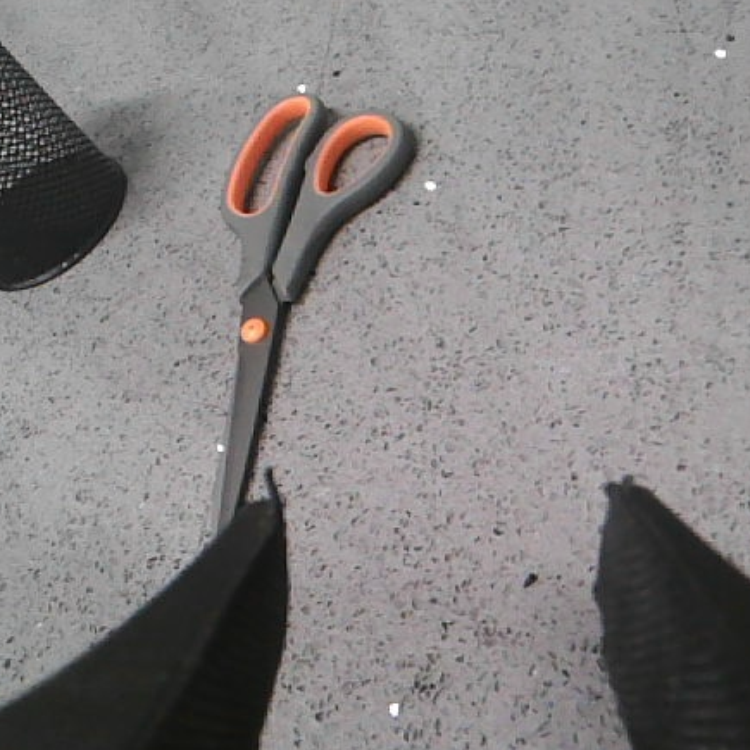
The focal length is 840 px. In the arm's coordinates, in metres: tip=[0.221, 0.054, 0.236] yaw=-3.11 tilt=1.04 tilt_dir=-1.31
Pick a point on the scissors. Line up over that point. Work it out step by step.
Scissors: at (287, 231)
Where the gripper would land: (633, 726)
Gap right in the picture ≈ -0.105 m
Gap up in the picture ≈ 0.187 m
Picture right, in the arm's axes = (cos(yaw), sin(yaw)) = (cos(-3.11), sin(-3.11)) = (-1.000, -0.032)
Picture up, in the arm's axes = (-sin(yaw), cos(yaw)) = (0.032, -1.000)
Move = gap right * picture right + gap up * picture up = -0.105 * (-1.000, -0.032) + 0.187 * (0.032, -1.000) = (0.111, -0.184) m
Goal = tip + move = (0.221, 0.054) + (0.111, -0.184) = (0.332, -0.130) m
Distance to move = sqrt(0.111^2 + (-0.184)^2) = 0.215 m
Lined up before the move (within 0.02 m)? 0.215 >= 0.02, so no
